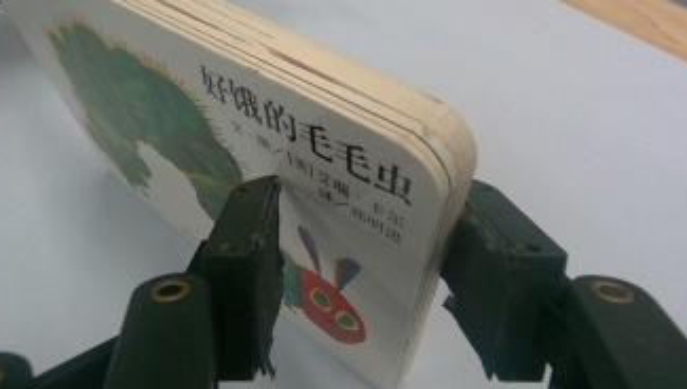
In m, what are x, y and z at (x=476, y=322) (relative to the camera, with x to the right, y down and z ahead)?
(0.023, 0.023, 0.083)

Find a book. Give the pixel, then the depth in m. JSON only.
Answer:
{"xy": [296, 144], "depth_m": 0.083}

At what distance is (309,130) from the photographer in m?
0.078

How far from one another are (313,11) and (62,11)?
0.232 metres

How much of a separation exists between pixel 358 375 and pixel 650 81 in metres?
0.244

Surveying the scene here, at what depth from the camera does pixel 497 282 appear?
7.6cm

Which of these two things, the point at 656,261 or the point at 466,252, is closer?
the point at 466,252

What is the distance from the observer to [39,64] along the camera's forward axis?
0.984 feet

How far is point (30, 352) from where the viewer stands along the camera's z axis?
179 mm

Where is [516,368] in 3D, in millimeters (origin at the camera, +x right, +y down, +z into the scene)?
(29, 29, 78)

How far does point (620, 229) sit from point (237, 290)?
0.651 feet

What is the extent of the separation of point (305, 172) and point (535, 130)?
0.657ft

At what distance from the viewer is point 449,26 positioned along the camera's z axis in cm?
31.5

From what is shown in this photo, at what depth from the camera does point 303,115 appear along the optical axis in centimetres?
7.6

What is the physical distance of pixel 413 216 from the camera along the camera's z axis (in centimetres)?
7.6

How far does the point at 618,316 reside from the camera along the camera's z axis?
64 mm

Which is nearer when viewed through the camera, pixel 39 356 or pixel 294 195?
pixel 294 195

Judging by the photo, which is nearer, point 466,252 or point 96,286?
point 466,252
